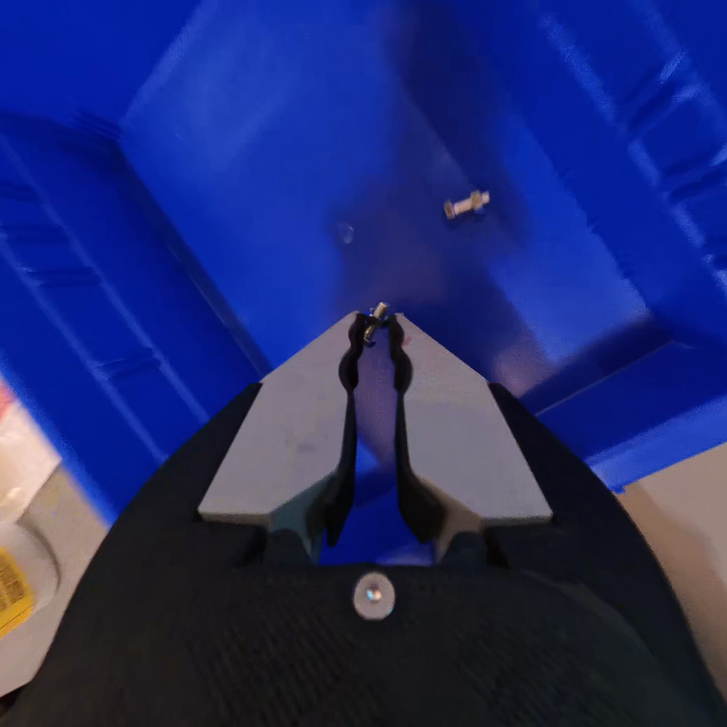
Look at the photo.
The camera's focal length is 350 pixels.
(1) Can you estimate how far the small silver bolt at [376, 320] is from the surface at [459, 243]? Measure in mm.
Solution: 62 millimeters
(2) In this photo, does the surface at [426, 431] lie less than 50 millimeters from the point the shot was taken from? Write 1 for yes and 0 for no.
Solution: 0
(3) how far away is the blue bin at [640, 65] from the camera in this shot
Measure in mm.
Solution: 83 millimeters
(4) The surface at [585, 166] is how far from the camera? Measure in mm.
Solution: 126 millimeters
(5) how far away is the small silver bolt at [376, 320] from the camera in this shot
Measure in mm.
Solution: 143 millimeters
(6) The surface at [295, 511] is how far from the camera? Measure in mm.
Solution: 68 millimeters
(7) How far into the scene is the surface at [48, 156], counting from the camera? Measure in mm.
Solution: 181 millimeters
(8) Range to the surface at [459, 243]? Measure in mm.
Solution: 166 millimeters
